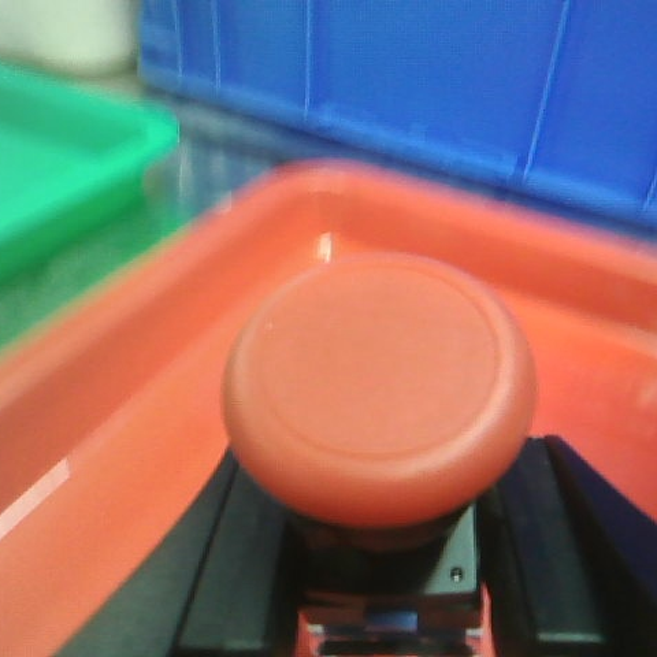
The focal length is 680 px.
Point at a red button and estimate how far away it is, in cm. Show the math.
Position in the image: (382, 375)
Edge pixels: (225, 391), (534, 391)
Size in the image = 534 − 225 = 309 px
Physical size ≈ 3.6 cm
Depth = focal length × physical size ÷ size in the image = 680 × 3.6 ÷ 309 = 7.9 cm
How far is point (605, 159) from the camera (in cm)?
34.1
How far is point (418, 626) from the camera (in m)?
0.093
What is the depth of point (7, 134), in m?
0.362
